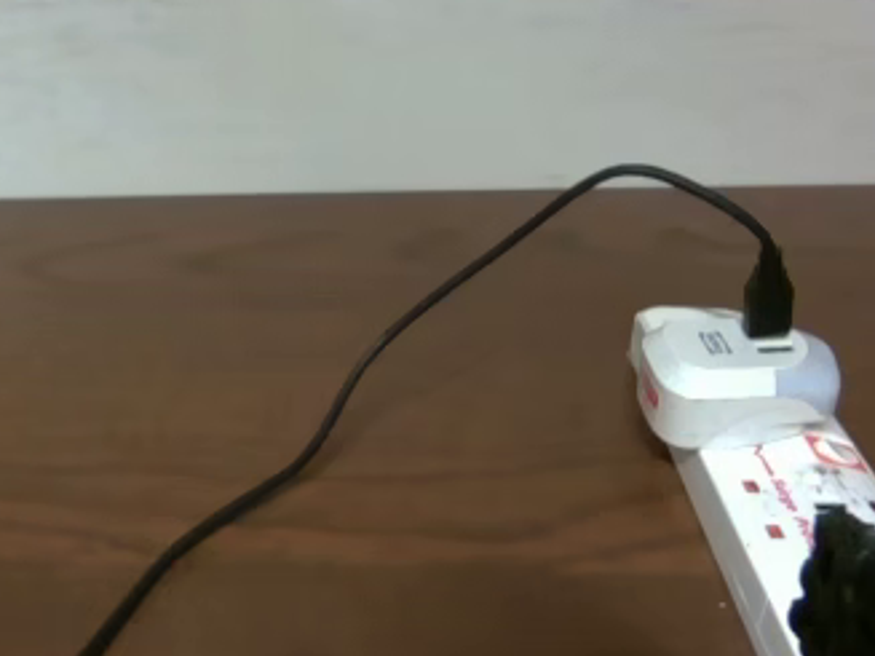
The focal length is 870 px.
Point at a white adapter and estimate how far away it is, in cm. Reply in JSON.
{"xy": [737, 392], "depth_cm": 31.3}
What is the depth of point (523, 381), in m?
0.411
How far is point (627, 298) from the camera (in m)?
0.472
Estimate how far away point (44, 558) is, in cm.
33.0
